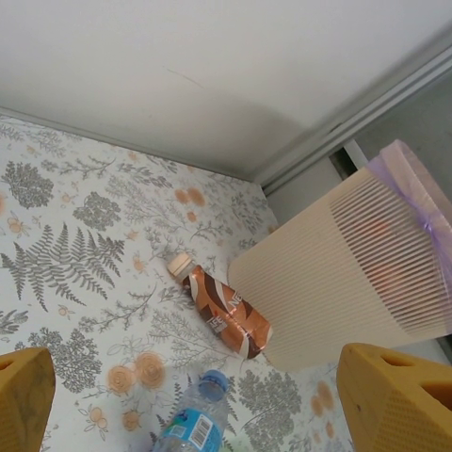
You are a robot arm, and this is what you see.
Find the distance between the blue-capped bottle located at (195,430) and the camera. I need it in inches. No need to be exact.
13in
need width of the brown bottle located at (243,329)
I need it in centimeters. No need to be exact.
5cm
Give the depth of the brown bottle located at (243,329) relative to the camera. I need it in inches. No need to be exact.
19in
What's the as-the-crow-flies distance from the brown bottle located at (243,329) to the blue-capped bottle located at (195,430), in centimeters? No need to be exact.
17cm
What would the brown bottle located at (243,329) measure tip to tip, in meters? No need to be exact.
0.16m
